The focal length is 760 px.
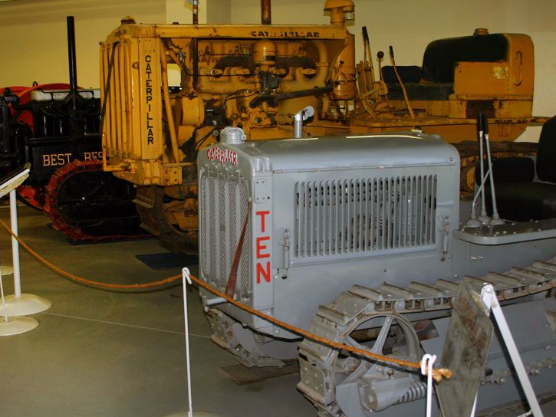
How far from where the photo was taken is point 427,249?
444 centimetres

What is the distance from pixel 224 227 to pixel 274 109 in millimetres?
3981

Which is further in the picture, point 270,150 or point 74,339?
point 74,339

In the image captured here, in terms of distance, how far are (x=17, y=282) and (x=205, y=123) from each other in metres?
2.73

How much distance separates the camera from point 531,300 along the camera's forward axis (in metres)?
4.66

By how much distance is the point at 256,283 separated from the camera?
4045 millimetres

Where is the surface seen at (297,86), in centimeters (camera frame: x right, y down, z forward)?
(22, -137, 853)

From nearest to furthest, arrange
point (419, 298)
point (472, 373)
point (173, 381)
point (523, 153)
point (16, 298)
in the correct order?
point (472, 373) → point (419, 298) → point (173, 381) → point (16, 298) → point (523, 153)

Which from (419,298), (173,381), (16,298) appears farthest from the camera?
(16,298)

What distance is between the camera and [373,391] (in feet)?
12.8

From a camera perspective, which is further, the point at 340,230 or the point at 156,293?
the point at 156,293

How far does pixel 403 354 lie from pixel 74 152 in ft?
20.7

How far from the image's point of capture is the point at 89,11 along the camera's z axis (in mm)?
16568

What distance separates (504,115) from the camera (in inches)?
314

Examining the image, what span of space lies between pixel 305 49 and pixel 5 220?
17.7 ft

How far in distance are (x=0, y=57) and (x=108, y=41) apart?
11686 millimetres

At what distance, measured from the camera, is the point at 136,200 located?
8259 millimetres

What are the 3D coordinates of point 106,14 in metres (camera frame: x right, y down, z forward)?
(-3.61, -4.12, 16.28)

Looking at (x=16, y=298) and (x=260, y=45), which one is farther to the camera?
(x=260, y=45)

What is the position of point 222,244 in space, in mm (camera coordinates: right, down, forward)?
(-327, 209, 4467)

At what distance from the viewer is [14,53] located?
18238 mm

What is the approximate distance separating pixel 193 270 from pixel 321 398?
13.1ft

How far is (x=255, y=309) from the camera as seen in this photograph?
4.06m
